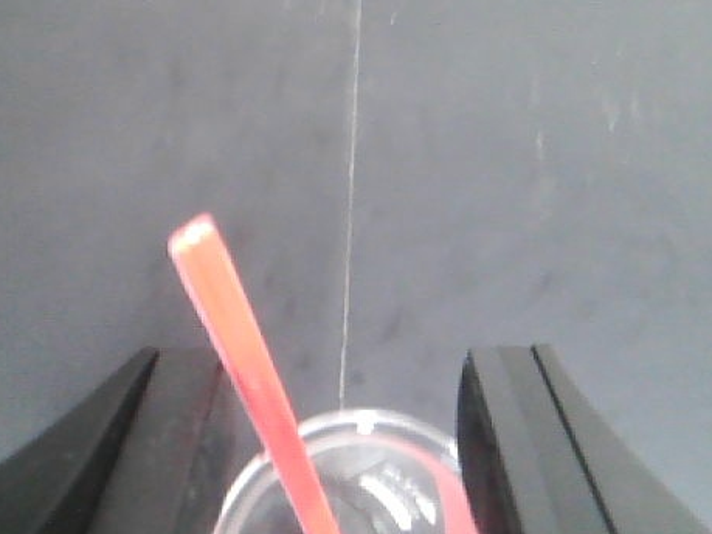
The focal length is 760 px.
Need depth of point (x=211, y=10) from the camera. 265 mm
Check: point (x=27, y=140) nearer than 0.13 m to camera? no
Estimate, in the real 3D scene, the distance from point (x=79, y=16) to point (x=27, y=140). 50 mm
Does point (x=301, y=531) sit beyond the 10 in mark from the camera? no
